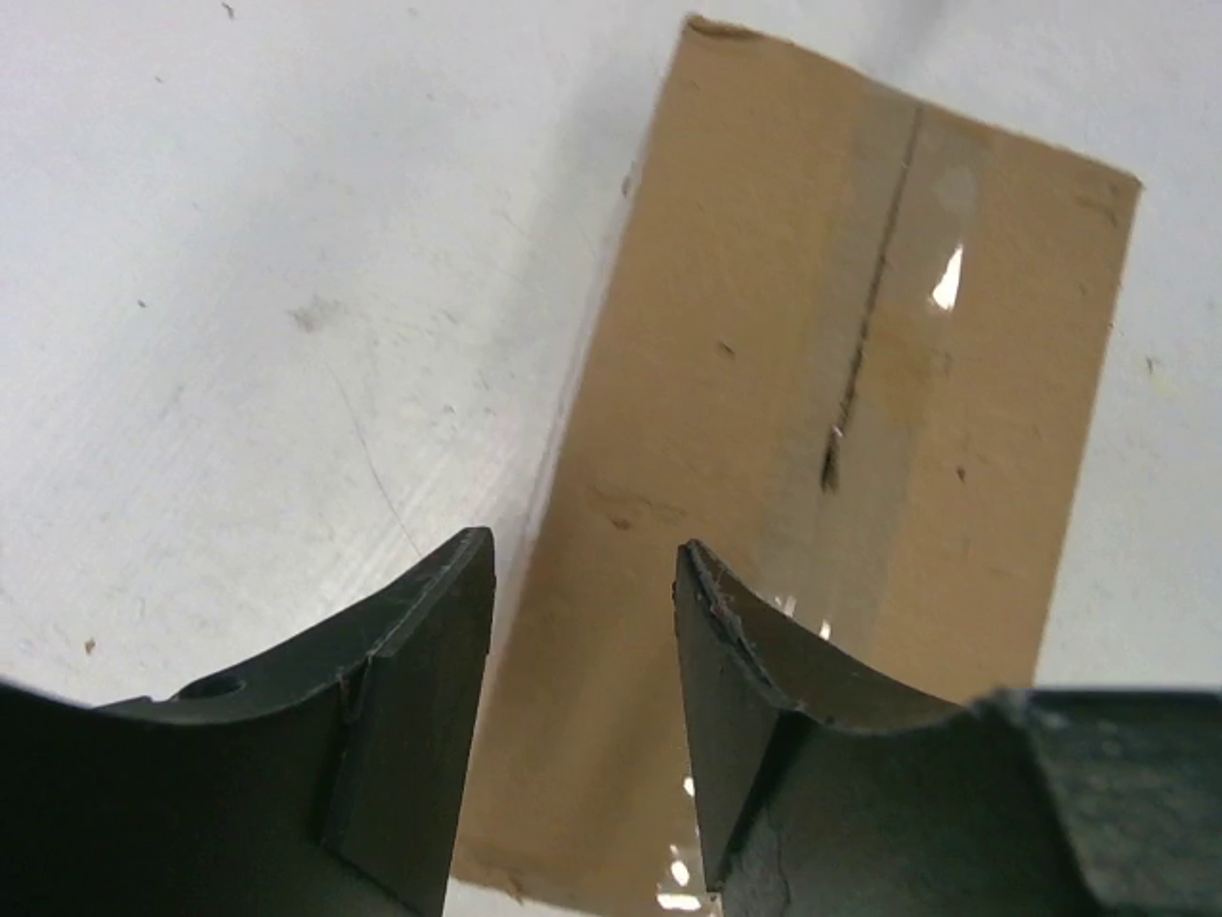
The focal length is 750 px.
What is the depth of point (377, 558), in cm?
30.1
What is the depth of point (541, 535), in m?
0.207
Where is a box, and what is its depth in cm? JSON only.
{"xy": [898, 440], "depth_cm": 22.9}
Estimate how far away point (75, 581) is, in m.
0.285
